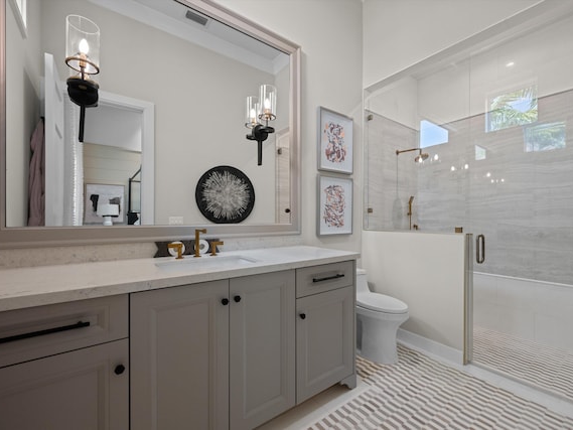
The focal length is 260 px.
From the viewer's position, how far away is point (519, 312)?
2.43 metres

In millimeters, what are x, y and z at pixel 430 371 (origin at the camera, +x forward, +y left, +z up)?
(1890, -1055, -1138)

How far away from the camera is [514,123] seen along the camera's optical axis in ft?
8.03

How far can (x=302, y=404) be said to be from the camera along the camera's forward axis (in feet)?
5.18

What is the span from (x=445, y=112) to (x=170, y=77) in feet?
8.04

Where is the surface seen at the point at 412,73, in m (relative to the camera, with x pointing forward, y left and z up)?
(2.35, -1.14, 1.29)

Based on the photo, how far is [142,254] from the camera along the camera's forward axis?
1.46 metres

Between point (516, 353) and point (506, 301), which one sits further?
point (506, 301)

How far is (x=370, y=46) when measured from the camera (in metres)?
2.57

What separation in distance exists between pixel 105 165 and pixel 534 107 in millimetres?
3379

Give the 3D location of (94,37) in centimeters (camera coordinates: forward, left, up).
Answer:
(134, 94, 87)

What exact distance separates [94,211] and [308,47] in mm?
1966

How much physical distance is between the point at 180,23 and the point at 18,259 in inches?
58.3

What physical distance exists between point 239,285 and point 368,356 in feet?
4.74

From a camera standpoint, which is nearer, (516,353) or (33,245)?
(33,245)

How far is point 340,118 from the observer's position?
7.90 ft

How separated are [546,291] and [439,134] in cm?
174

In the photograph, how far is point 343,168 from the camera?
2.41 m

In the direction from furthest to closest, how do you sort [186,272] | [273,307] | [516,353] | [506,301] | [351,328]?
1. [506,301]
2. [516,353]
3. [351,328]
4. [273,307]
5. [186,272]

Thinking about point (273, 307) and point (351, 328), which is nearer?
point (273, 307)

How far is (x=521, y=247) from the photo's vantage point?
2480 millimetres

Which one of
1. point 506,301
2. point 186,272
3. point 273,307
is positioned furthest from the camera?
point 506,301

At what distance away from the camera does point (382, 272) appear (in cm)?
251
